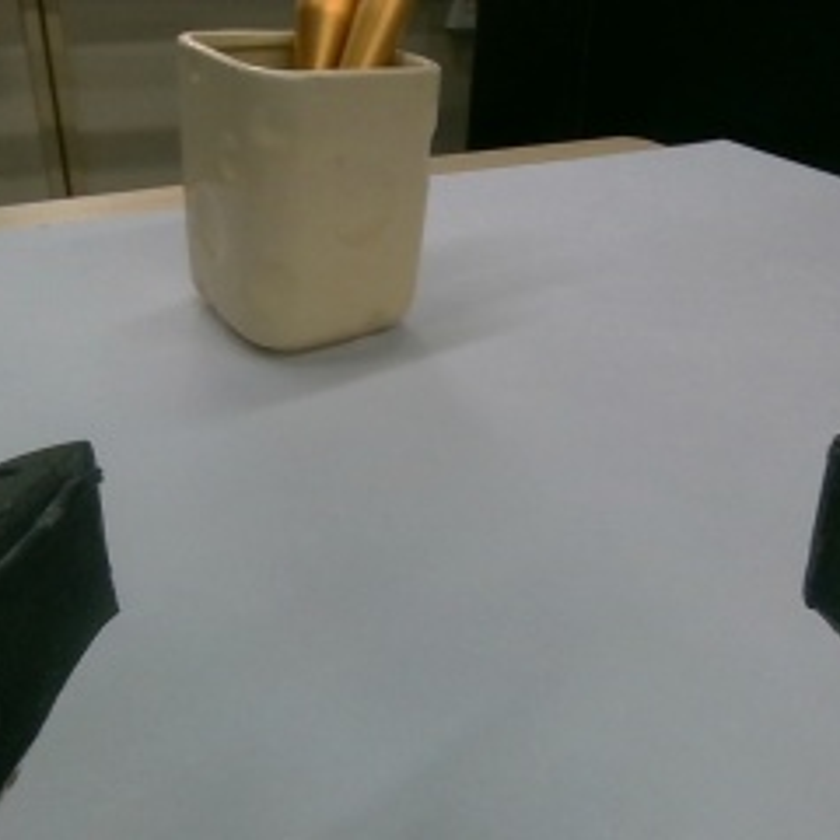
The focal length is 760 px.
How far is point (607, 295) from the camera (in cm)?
38.8
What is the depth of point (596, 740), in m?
0.178
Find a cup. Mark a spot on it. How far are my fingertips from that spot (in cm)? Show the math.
Where the fingertips would meet: pixel (447, 470), depth ≈ 11.4 cm
Cup: pixel (306, 141), depth ≈ 25.8 cm
Forward = object depth - fingertip depth = 25.8 - 11.4 = 14.4 cm
Right of the fingertips ≈ -3.6 cm
Down from the fingertips ≈ -10.2 cm
Straight-line distance = √(forward² + right² + down²) = √(14.4² + (-3.6)² + (-10.2)²) = 18.0 cm
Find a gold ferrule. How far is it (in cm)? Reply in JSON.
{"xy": [362, 47], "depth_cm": 29.5}
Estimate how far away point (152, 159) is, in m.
1.526
